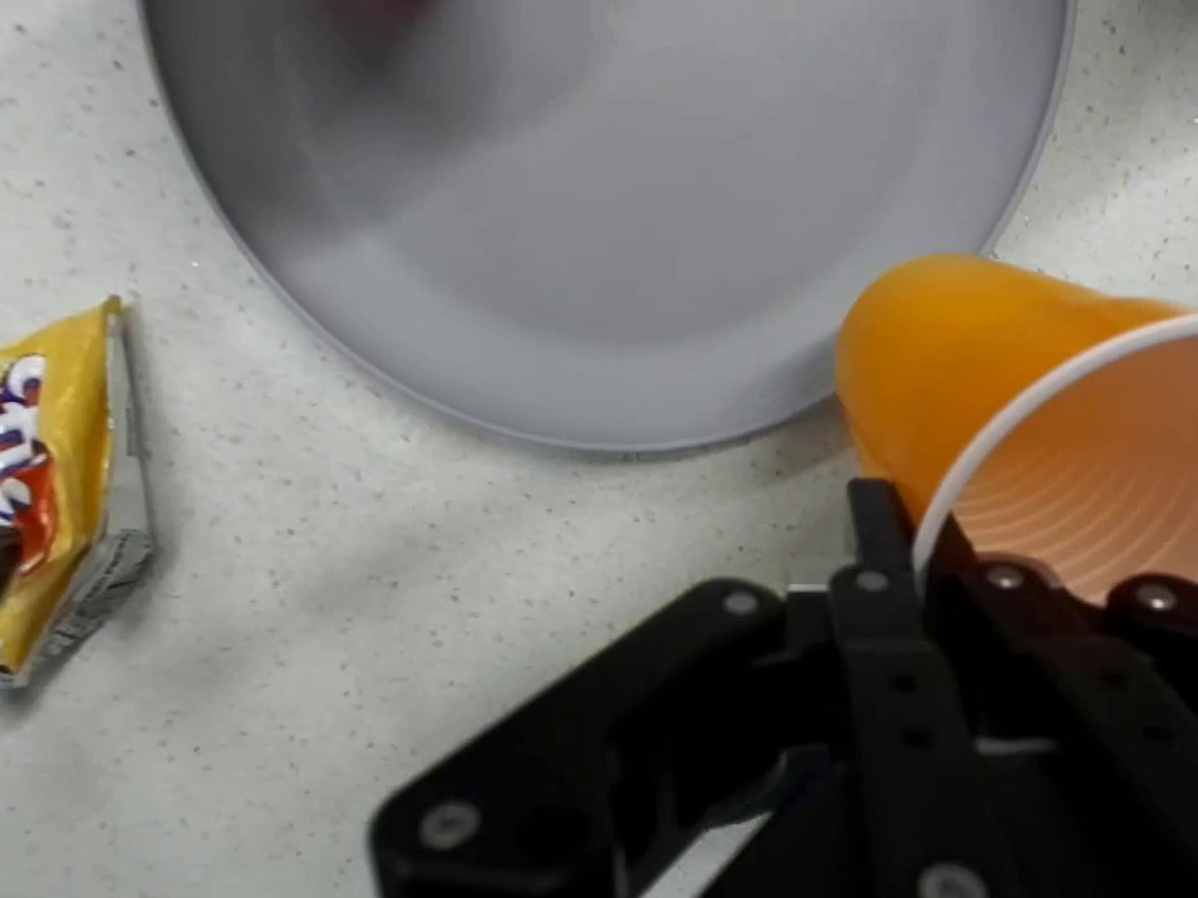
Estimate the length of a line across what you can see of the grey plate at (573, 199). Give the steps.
Physical size ≈ 23.8 cm
Edge pixels: (230, 224), (1001, 224)
Size in the image = 1001 - 230 = 771 px
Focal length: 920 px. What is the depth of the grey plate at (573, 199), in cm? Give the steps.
Depth = focal length * physical size / size in the image = 920 * 23.8 / 771 = 28.4 cm
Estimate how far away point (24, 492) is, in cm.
27.1
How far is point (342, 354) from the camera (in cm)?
29.5
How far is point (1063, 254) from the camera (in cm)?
29.8
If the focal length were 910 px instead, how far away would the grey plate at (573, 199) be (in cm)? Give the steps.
Depth = focal length * physical size / size in the image = 910 * 23.8 / 771 = 28.1 cm
